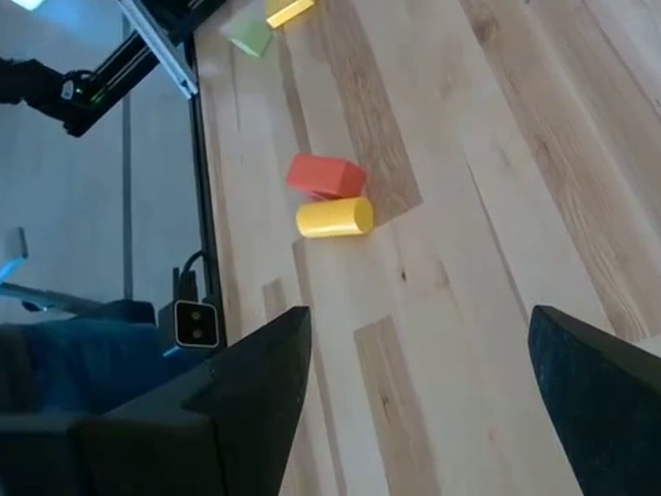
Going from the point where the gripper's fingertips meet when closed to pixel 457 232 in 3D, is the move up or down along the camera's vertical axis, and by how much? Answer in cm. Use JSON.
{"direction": "up", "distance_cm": 3.1}

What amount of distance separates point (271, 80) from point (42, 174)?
123.17 inches

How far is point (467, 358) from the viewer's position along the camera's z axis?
29.6 centimetres

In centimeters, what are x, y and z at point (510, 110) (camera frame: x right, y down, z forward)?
(13.4, -10.2, 31.9)

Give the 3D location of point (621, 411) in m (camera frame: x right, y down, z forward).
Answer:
(0.047, 0.026, 0.066)

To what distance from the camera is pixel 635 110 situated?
0.869 ft

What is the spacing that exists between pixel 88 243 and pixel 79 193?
0.387 metres

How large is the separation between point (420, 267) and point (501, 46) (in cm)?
18.6

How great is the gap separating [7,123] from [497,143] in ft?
14.218

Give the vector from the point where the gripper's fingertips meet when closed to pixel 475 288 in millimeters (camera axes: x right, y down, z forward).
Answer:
(79, 9, 196)

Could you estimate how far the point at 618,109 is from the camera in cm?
27.2

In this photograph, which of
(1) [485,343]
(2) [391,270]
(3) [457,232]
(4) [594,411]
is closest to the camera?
(4) [594,411]

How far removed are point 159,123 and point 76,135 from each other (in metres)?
0.197

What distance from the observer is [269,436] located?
8.0cm

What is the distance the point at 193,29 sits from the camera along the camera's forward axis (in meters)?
0.633

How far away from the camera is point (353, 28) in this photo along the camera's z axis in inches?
17.58

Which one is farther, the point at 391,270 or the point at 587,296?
the point at 391,270

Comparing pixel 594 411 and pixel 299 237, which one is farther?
pixel 299 237

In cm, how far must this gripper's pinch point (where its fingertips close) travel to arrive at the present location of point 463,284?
21.6

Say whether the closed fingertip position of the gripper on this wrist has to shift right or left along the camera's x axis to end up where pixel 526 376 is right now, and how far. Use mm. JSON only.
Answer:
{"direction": "right", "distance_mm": 101}

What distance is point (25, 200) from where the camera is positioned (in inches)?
122.85

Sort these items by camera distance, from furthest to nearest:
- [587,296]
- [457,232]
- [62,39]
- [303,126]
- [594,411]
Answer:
1. [62,39]
2. [303,126]
3. [457,232]
4. [587,296]
5. [594,411]

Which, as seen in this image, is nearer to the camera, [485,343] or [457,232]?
[485,343]

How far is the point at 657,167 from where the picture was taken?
25.0 centimetres

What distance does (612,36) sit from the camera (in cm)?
28.5

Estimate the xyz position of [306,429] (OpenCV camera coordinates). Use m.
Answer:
(-0.019, 0.147, 0.364)

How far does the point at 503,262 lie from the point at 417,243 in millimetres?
70
